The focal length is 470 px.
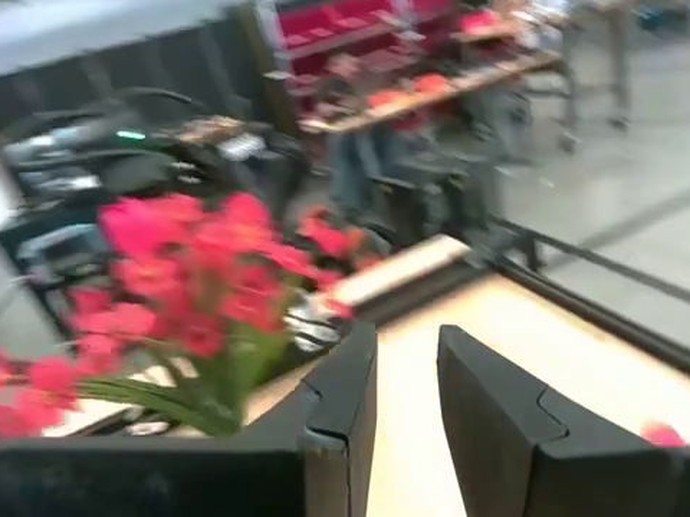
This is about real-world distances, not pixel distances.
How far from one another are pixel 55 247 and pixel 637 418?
247.0 cm

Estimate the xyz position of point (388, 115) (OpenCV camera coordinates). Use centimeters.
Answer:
(27.9, -89.9, 290.9)

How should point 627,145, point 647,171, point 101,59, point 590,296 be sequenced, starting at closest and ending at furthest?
point 590,296, point 647,171, point 627,145, point 101,59

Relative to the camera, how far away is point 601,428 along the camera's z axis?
5.9 cm

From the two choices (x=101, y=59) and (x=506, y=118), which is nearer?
(x=506, y=118)

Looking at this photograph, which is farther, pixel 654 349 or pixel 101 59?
pixel 101 59

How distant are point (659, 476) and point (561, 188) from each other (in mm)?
3217

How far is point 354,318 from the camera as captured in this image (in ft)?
2.321

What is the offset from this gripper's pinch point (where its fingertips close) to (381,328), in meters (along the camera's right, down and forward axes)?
(0.040, 0.085, 0.581)

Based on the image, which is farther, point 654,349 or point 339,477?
point 654,349

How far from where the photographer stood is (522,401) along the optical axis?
67 millimetres

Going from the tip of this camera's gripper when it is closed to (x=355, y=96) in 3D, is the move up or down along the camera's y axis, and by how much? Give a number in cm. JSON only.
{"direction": "up", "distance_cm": 117.2}

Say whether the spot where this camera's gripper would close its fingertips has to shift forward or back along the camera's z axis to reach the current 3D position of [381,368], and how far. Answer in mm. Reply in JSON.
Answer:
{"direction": "forward", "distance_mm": 499}

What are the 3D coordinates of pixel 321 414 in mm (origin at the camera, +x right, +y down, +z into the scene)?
(-3, 21, 63)

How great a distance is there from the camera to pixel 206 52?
4178mm

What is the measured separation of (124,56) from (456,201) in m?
3.373

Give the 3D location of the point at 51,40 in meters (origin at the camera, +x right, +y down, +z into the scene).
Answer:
(-2.495, -1.851, 4.031)

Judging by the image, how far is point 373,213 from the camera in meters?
3.082

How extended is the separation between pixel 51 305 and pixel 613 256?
9.127 ft

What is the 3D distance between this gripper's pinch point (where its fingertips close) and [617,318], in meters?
0.531

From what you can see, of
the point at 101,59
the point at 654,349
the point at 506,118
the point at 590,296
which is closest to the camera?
the point at 654,349

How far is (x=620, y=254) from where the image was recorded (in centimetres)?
210.6

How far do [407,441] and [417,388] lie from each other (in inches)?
3.14

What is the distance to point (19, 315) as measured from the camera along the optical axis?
3.395m

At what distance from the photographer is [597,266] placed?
207.9 centimetres

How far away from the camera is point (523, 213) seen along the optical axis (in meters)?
2.758

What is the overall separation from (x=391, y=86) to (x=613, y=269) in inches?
76.64
